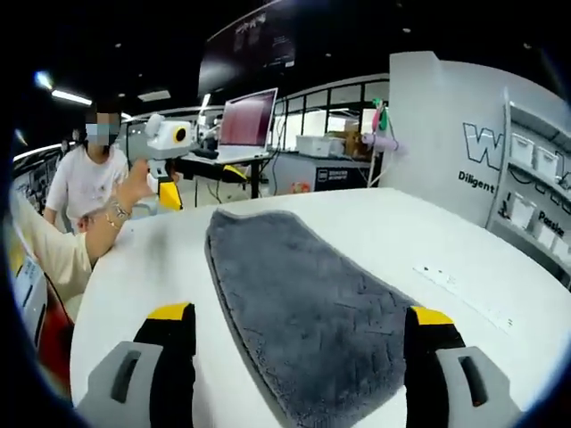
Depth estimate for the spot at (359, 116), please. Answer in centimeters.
Around 328.3 centimeters.

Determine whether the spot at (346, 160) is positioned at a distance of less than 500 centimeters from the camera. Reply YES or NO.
YES.

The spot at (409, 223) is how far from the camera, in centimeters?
Close to 48.9 centimeters.

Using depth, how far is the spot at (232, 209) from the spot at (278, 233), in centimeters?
Somewhere around 23.5 centimeters.

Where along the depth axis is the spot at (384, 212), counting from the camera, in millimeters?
Roughly 555 millimeters.

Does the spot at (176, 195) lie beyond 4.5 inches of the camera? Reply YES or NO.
YES.

